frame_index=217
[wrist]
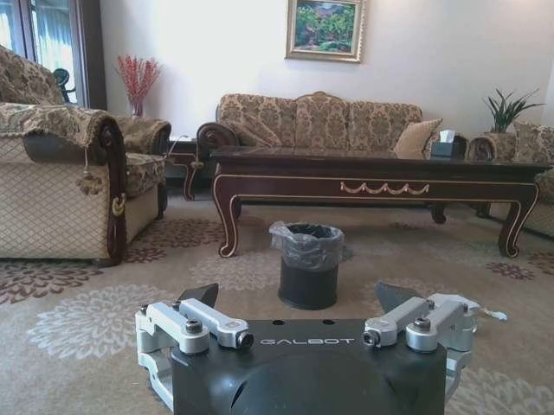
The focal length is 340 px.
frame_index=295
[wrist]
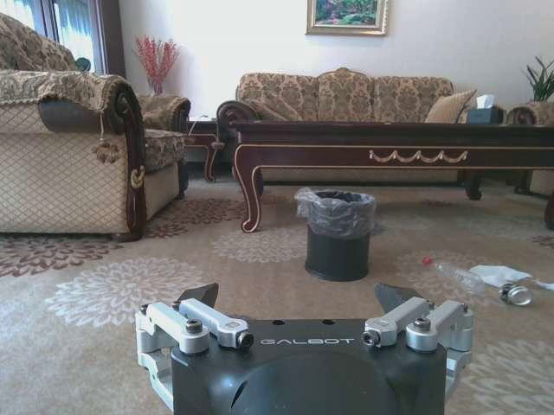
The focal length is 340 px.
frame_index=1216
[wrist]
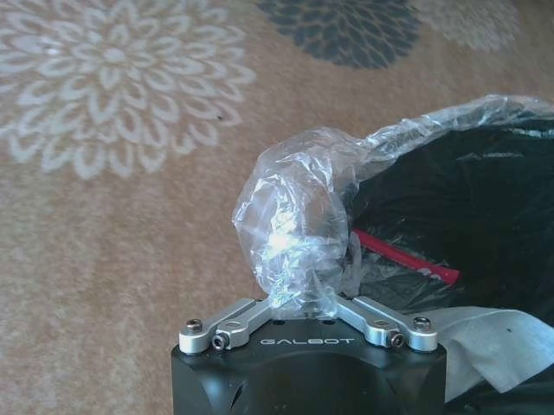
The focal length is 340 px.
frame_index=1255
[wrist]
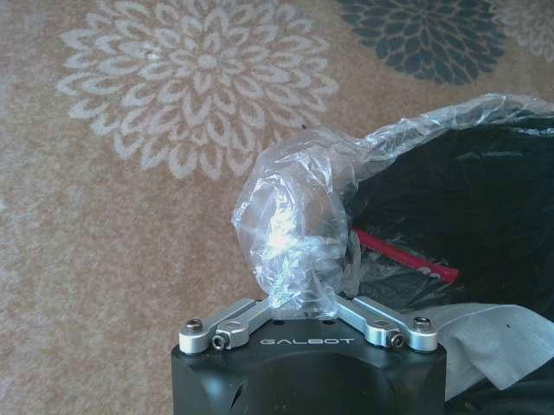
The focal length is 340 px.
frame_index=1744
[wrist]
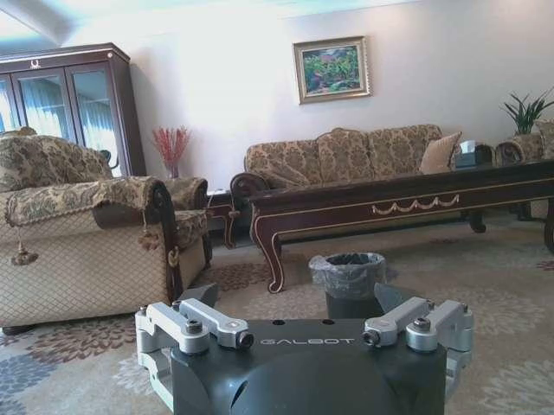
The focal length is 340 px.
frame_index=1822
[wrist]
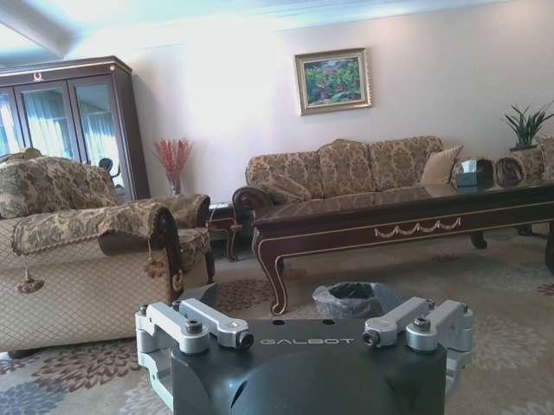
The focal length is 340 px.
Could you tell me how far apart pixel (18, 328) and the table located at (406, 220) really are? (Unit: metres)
1.94
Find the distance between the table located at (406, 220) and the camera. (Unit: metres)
1.75
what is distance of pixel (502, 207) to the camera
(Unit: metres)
1.75
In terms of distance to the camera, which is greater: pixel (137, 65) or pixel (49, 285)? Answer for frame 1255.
pixel (137, 65)
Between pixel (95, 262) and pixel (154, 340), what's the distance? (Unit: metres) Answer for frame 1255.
0.12
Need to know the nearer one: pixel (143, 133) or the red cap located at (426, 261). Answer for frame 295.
red cap located at (426, 261)
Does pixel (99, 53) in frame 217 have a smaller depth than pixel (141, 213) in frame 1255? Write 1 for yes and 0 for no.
0
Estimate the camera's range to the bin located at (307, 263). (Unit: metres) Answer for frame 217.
1.17
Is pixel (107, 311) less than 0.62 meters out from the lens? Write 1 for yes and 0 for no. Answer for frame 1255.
1
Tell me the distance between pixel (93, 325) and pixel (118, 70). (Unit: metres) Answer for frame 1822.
2.76
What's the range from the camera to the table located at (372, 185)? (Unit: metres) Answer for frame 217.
1.67
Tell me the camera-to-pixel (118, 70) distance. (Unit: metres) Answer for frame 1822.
3.39
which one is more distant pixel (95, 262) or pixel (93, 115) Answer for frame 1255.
pixel (93, 115)
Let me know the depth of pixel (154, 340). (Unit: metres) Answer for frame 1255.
0.41
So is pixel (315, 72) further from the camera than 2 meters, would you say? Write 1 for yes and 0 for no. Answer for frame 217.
1
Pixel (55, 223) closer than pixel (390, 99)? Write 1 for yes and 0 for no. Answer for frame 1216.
1
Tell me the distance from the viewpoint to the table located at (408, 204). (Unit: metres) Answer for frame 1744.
1.74
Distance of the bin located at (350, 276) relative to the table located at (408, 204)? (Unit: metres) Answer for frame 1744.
0.78
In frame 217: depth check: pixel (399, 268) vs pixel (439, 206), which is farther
pixel (439, 206)
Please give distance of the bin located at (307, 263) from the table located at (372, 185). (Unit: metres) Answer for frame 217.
0.69
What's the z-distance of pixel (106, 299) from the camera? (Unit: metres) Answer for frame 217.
1.23
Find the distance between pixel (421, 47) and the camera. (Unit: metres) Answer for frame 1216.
0.73
